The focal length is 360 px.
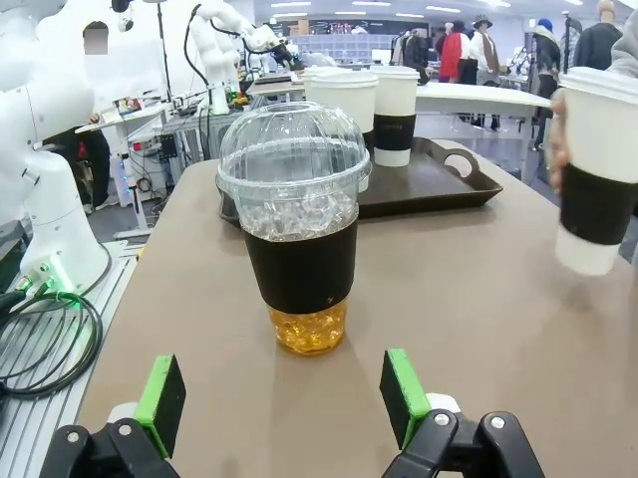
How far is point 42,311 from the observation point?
1.582 feet

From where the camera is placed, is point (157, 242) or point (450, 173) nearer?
point (157, 242)

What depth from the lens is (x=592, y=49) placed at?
168.3 centimetres

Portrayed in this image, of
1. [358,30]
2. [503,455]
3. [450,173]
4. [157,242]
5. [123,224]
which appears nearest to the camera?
[503,455]

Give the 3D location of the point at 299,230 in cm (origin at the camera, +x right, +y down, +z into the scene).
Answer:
(-1.1, -0.9, 20.0)

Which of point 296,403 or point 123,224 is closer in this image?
point 296,403

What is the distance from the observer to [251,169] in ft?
0.63

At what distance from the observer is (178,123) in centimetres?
203.3

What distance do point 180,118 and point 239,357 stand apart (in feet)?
7.31

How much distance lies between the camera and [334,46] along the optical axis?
228.19 inches

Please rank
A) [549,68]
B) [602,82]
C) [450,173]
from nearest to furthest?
[602,82], [450,173], [549,68]

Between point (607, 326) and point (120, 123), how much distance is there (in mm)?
2295

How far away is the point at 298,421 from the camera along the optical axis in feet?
0.72

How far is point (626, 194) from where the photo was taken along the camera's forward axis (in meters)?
0.21

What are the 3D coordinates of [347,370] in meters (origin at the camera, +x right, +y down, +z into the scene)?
(0.020, 0.091, 0.256)

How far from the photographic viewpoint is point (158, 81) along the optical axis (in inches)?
80.54

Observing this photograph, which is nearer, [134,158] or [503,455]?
[503,455]

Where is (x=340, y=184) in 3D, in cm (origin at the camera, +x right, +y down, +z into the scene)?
(1.1, -3.3, 19.0)

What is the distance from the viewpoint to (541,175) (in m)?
2.96

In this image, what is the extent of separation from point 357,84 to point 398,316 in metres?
0.29

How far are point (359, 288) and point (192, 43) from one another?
217.7cm

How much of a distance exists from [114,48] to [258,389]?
92.86 inches

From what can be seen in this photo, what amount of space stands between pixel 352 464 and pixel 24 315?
2.218 ft
